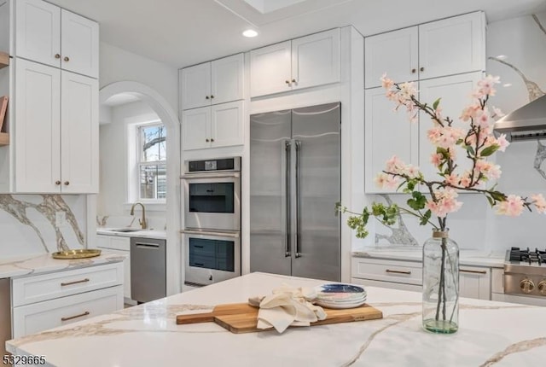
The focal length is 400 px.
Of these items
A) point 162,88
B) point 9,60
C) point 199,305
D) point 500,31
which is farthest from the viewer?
point 162,88

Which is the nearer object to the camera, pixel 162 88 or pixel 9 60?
pixel 9 60

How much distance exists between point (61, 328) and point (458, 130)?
1.36 m

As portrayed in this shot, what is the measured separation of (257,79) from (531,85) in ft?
7.16

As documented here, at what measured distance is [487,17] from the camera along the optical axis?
3000mm

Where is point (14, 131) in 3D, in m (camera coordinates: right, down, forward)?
(-1.64, -0.33, 2.51)

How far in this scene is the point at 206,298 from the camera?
1.61 m

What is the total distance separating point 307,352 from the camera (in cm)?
108

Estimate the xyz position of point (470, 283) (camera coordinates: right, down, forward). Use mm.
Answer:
(1322, 671, 2646)

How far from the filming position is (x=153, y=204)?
5.36 meters

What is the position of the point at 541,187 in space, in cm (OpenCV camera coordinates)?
(197, 3, 291)

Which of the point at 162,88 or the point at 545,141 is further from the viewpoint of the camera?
the point at 162,88

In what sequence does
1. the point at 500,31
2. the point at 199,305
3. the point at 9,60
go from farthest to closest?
the point at 500,31 > the point at 9,60 > the point at 199,305

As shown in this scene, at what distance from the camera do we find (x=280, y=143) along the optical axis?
3.40 metres

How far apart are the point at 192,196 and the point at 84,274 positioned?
1.52 metres

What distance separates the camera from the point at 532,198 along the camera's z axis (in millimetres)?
1058

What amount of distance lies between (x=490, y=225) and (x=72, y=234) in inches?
130

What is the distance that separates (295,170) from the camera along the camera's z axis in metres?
3.29

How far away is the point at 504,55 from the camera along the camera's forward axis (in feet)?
10.0

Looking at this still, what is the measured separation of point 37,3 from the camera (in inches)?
104

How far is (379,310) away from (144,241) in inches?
137

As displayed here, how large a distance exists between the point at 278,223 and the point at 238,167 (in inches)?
27.1

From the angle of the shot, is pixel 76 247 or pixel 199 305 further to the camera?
pixel 76 247
